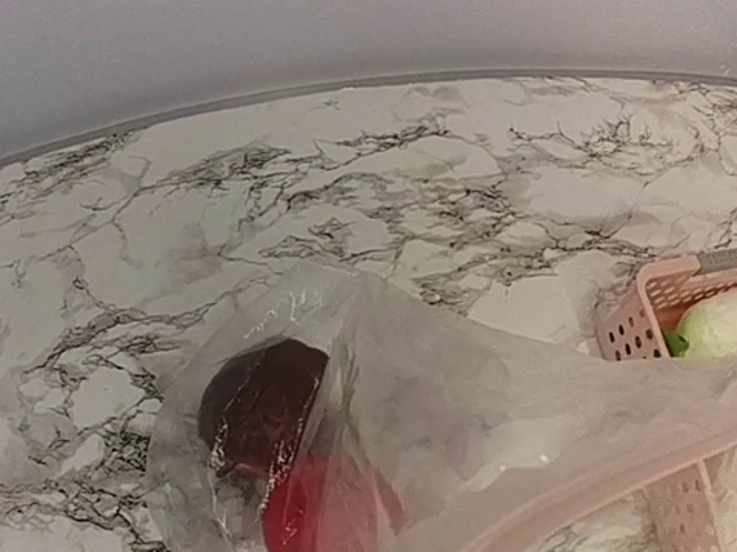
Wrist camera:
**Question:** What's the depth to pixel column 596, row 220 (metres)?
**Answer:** Approx. 0.425 metres.

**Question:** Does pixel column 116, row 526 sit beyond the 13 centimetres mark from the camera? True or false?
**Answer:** True.

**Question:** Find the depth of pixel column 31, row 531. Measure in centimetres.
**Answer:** Approx. 27.8 centimetres.

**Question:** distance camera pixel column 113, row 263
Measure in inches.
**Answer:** Approx. 14.7 inches.

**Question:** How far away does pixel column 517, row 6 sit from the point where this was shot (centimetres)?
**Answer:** Approx. 44.8 centimetres.

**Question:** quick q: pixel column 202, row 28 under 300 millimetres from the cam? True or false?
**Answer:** False.

